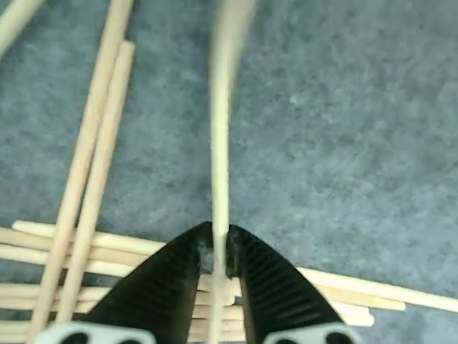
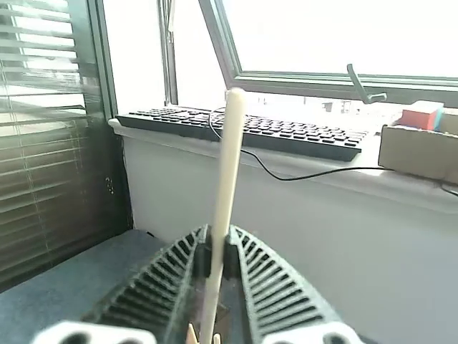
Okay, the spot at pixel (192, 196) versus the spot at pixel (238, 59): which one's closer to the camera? The closer one is the spot at pixel (192, 196).
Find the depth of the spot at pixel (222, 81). Depth: 925 mm.
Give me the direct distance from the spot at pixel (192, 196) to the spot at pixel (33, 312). Roughly 324 mm.
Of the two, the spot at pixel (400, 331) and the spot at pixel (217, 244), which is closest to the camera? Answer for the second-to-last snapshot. The spot at pixel (217, 244) is nearer.
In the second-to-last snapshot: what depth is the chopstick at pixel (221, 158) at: 112 mm.
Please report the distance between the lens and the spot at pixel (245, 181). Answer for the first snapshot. I'd say 120 mm.
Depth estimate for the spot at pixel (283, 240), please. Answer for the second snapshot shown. The spot at pixel (283, 240) sits about 520 mm away.
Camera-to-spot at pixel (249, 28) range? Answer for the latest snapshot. 807 mm or so.
